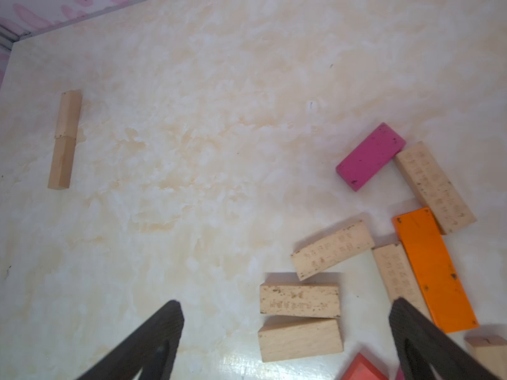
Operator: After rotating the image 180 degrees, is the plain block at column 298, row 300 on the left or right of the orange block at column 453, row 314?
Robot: Right
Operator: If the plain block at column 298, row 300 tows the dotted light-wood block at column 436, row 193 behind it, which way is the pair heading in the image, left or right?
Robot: Left
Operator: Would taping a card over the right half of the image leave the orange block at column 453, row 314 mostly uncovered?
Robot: No
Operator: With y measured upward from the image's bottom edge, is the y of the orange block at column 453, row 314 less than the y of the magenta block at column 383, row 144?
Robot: Yes
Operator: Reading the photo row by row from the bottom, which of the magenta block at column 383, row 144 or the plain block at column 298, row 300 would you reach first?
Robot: The plain block
